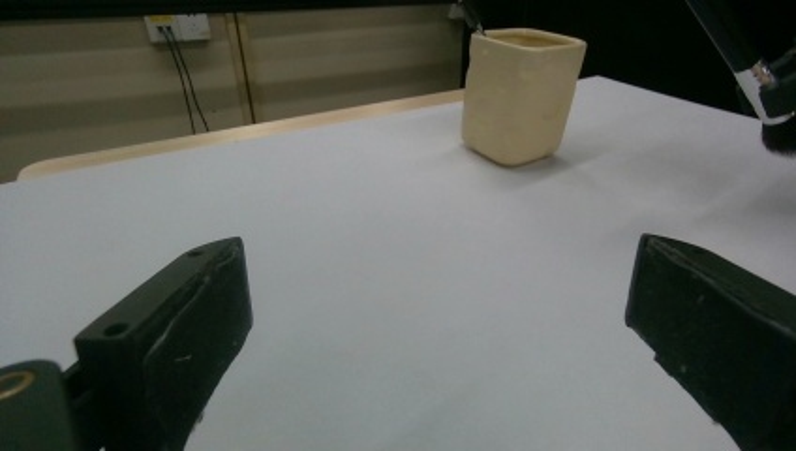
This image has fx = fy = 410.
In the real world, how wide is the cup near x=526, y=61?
96 mm

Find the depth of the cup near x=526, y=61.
330 mm

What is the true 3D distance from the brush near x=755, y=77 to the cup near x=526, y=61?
155 mm

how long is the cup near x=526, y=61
139 mm

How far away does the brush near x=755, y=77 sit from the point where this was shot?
280 mm

